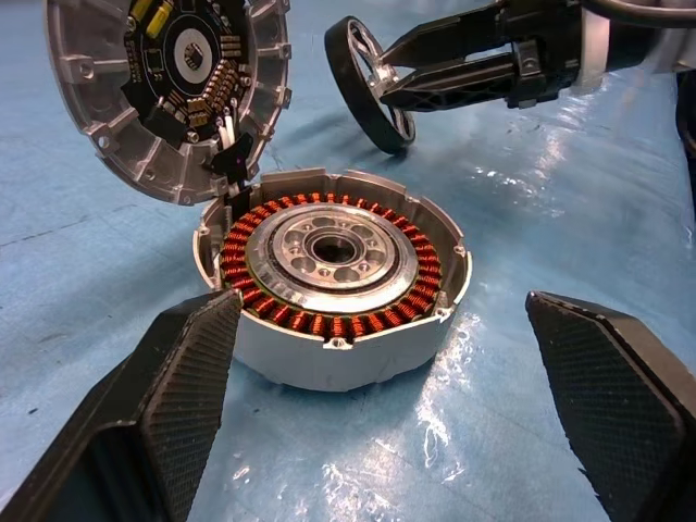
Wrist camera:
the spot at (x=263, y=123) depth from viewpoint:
165 mm
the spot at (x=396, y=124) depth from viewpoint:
260 mm
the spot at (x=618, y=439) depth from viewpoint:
69 mm
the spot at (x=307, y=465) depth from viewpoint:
118 mm
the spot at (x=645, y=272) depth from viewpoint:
214 mm
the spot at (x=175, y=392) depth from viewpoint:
67 mm
